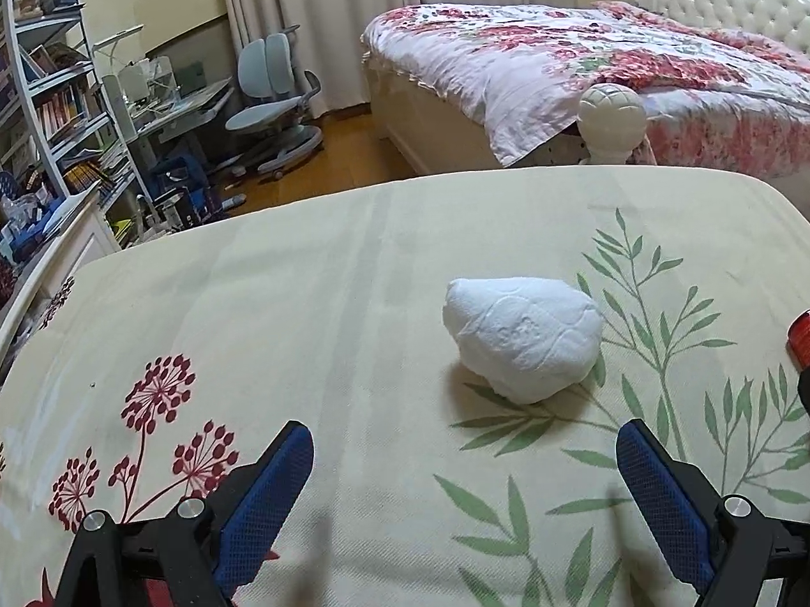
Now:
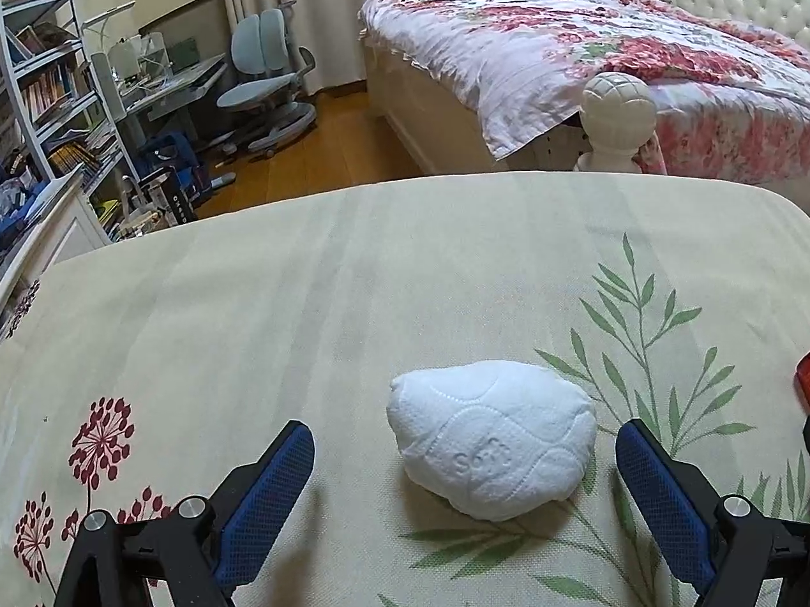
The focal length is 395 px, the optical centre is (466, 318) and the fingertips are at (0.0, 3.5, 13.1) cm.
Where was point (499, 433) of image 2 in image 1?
[530, 314]
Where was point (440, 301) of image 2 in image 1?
[472, 258]
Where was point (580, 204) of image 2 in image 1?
[581, 188]
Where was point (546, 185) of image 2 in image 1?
[553, 175]
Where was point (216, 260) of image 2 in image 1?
[266, 242]
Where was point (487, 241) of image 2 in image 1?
[508, 215]
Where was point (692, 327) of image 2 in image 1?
[676, 271]
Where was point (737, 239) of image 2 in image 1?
[716, 210]
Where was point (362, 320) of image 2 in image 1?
[407, 275]
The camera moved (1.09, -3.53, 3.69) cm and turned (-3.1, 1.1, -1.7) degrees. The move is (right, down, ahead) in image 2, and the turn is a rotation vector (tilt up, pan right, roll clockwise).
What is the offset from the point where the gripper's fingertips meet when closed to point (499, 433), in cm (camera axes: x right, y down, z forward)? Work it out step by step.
Match in image 1: (530, 314)
Lens distortion: small
With the camera's turn undone = (530, 314) rotated by (3.1, -1.1, 1.7) degrees = (523, 294)
Disparity in y = 294 − 433 = -139 px
Pixels from centre = 294 − 318 = -24 px
Depth = (focal length × move down − pixels from centre × move ahead) / disparity = (395 × (-3.53) − (-24) × 3.69) / (-139) = (-1394.35 − (-88.56)) / (-139) = -1305.79 / (-139) = 9.4 cm
Right of the camera = (x − centre x) × depth / focal length = (499 − 466) × 9.4 / 395 = 0.8 cm
Down from the camera = (y − centre y) × depth / focal length = (433 − 318) × 9.4 / 395 = 2.7 cm
From the fingertips = (right, down, depth) − fingertips = (0.8, 2.7, 9.4) − (0.0, 3.5, 13.1) = (0.8, -0.8, -3.7) cm
Between the fingers? maybe
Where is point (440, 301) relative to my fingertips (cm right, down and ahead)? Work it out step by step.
Match in image 1: (472, 258)
Lens distortion: small
With the camera's turn undone = (472, 258) rotated by (3.1, -1.1, 1.7) degrees = (467, 236)
Disparity in y = 236 − 301 = -65 px
Pixels from centre = 236 − 318 = -82 px
Depth = (focal length × move down − pixels from centre × move ahead) / disparity = (395 × (-3.53) − (-82) × 3.69) / (-65) = (-1394.35 − (-302.58)) / (-65) = -1091.77 / (-65) = 16.8 cm
Right of the camera = (x − centre x) × depth / focal length = (440 − 466) × 16.8 / 395 = -1.1 cm
Down from the camera = (y − centre y) × depth / focal length = (301 − 318) × 16.8 / 395 = -0.7 cm
From the fingertips = (right, down, depth) − fingertips = (-1.1, -0.7, 16.8) − (0.0, 3.5, 13.1) = (-1.1, -4.2, 3.7) cm
Between the fingers? no
